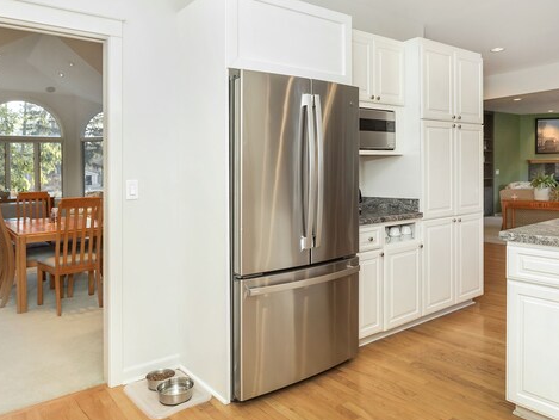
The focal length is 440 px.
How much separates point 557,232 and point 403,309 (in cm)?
147

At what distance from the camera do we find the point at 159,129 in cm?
275

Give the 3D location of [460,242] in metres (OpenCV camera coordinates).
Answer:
(1.60, 0.29, 3.98)

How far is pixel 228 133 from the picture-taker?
2.38m

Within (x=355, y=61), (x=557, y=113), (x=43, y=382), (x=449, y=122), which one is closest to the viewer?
(x=43, y=382)

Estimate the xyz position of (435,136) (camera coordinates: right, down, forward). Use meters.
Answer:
(1.30, -0.62, 3.73)

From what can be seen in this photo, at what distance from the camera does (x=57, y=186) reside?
1047 cm

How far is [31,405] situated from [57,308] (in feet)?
5.40

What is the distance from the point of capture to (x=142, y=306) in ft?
9.01

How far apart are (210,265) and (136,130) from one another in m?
0.93

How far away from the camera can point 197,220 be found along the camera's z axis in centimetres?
267

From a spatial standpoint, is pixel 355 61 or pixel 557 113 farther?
pixel 557 113

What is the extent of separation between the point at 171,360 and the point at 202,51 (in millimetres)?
1931

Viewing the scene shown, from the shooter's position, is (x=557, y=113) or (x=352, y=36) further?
(x=557, y=113)

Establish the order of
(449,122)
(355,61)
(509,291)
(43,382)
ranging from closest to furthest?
(509,291), (43,382), (355,61), (449,122)

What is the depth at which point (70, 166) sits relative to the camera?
34.6 feet

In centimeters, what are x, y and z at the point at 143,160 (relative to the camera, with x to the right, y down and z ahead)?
(-83, -30, 270)

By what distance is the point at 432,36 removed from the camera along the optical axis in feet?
15.8

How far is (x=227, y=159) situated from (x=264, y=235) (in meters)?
0.46

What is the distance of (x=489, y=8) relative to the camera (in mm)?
4032

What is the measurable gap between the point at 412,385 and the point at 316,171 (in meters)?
1.38

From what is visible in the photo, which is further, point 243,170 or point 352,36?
point 352,36

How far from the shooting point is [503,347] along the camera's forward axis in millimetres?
3214
